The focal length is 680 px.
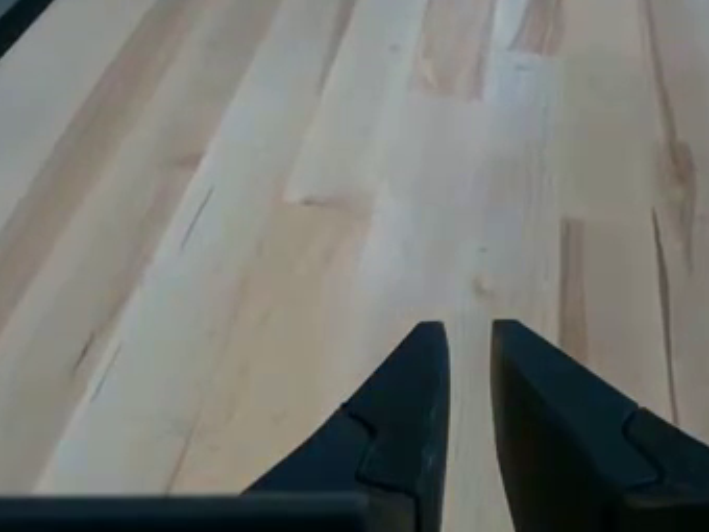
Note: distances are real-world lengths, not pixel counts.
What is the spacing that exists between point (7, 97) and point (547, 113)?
0.947ft

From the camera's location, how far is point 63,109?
370mm

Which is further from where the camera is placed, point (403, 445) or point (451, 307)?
point (451, 307)

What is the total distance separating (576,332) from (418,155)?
0.12 m

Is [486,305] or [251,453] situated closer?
[251,453]

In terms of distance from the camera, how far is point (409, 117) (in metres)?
0.36

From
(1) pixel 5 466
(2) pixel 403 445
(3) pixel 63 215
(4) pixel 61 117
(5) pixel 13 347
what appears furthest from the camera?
(4) pixel 61 117

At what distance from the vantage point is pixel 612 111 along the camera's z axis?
1.167ft

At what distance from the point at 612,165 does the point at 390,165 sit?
4.46 inches

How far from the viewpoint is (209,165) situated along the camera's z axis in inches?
13.54

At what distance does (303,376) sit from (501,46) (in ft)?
0.78

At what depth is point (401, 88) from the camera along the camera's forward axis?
1.228 ft

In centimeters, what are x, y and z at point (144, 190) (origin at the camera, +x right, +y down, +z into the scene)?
(-9.9, -3.6, 33.4)

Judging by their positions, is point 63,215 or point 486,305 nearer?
point 486,305

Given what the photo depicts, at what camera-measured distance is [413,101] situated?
0.37 metres

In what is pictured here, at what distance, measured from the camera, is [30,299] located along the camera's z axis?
29.8 cm

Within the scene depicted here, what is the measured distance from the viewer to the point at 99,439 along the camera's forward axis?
0.26m

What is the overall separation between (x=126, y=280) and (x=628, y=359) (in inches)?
8.51

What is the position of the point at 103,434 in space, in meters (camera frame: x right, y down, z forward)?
(-0.092, 0.062, 0.262)

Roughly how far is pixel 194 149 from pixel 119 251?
0.07 m

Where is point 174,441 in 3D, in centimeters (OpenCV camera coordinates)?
(-6.6, 6.4, 26.0)

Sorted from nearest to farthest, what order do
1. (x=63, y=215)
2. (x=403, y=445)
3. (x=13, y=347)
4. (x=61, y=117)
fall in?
1. (x=403, y=445)
2. (x=13, y=347)
3. (x=63, y=215)
4. (x=61, y=117)

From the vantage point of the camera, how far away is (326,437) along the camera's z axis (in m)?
0.07
